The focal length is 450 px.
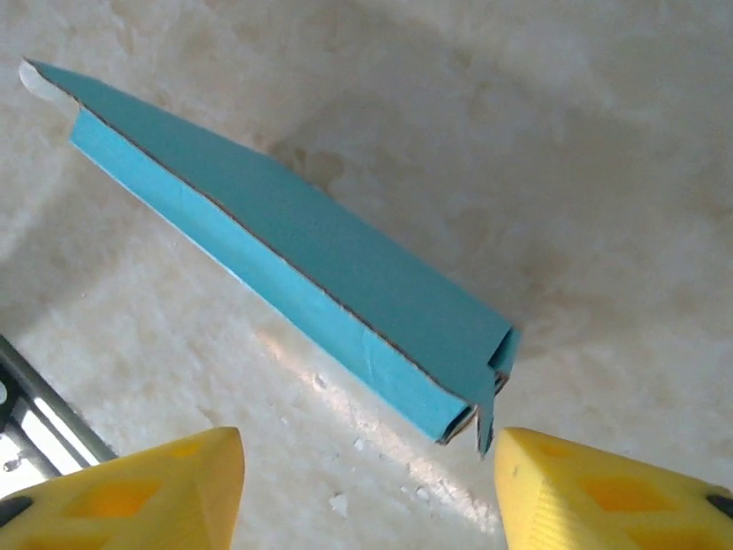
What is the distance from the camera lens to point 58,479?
2.74 inches

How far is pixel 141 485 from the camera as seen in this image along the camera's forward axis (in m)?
0.071

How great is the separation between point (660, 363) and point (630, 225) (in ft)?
0.233

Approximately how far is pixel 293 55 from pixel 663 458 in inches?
12.55

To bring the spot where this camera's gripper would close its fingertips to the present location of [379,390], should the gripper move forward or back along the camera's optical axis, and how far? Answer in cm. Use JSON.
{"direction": "forward", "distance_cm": 4.6}

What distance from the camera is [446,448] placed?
0.861ft

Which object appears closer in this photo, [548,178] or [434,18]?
[548,178]

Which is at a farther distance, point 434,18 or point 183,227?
point 434,18

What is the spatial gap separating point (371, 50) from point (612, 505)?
27.5cm

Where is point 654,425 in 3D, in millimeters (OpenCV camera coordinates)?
(145, 73, 224)

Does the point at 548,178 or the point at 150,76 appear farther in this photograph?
the point at 150,76

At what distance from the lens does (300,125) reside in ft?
0.974

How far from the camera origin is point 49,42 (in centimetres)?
38.7

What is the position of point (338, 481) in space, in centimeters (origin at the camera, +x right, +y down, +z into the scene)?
(-1.8, 12.9, 28.8)

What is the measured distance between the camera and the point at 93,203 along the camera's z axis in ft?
1.205

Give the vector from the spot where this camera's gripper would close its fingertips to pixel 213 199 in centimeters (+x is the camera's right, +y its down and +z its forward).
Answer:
(-5.5, -6.4, 6.6)

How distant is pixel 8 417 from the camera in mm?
406

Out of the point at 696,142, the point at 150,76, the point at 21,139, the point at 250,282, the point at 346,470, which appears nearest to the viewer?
the point at 250,282

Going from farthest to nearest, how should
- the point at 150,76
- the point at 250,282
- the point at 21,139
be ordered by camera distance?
the point at 21,139 > the point at 150,76 > the point at 250,282

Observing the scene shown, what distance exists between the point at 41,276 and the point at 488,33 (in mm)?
404

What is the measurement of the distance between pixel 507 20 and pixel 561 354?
0.612ft

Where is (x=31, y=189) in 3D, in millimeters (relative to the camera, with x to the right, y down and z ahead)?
(-298, -80, 396)

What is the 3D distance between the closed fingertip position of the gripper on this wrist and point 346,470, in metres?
0.211

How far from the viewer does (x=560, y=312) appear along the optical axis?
0.240 m

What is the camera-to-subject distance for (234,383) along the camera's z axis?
317 millimetres

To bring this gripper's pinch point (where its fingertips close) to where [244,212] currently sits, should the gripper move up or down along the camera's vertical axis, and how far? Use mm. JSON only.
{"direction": "up", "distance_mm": 60}
